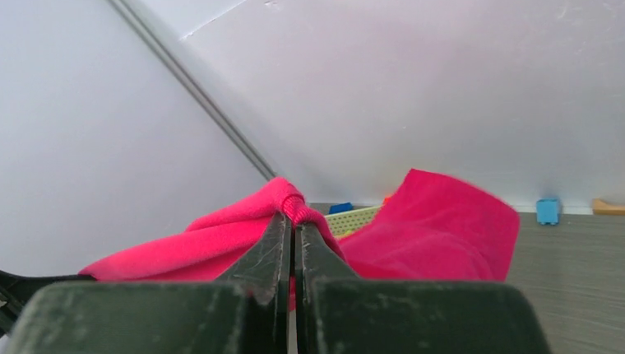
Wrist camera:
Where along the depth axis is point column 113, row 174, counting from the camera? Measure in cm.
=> Approx. 77.9 centimetres.
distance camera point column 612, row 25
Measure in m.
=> Approx. 0.449 metres.
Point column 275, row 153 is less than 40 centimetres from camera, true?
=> Nope.
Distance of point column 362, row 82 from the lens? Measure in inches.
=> Approx. 27.3 inches.
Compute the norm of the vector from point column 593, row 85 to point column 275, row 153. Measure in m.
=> Approx. 0.723 metres.
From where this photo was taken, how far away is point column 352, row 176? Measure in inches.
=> Approx. 37.0 inches.
